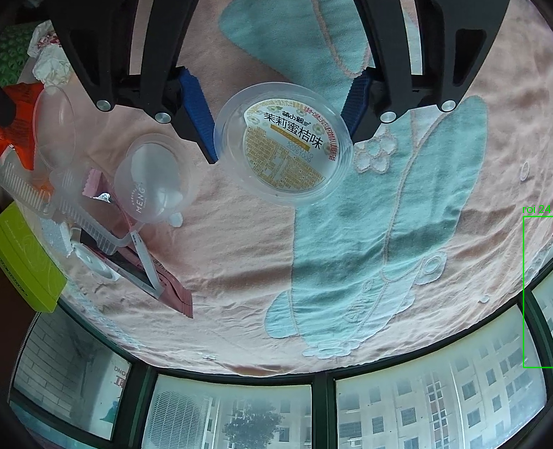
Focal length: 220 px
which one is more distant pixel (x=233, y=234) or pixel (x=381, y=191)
Between pixel (x=233, y=234) and pixel (x=381, y=191), the more distant from the lens is pixel (x=233, y=234).
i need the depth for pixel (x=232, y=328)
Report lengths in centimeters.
Pixel (x=232, y=328) is at a depth of 28.9 cm.
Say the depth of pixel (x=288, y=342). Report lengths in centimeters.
The camera is separated from pixel (x=288, y=342) by 31.4 cm.
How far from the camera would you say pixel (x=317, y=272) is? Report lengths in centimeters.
Pixel (x=317, y=272) lies at roughly 20.3 cm from the camera.
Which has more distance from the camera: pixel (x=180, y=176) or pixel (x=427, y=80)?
Of the pair pixel (x=427, y=80) and pixel (x=180, y=176), the one farther out is pixel (x=180, y=176).
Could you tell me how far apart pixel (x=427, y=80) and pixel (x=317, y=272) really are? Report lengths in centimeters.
A string stretched from pixel (x=427, y=80) to pixel (x=317, y=272) would measure 17.9 cm.
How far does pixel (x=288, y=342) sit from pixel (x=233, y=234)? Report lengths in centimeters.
Measured in 3D, the distance from pixel (x=233, y=234) to pixel (x=288, y=342) is 22.9 cm.
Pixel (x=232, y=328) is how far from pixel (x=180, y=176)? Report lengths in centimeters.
The estimated distance from pixel (x=232, y=328) to pixel (x=180, y=176) is 23.8 cm.
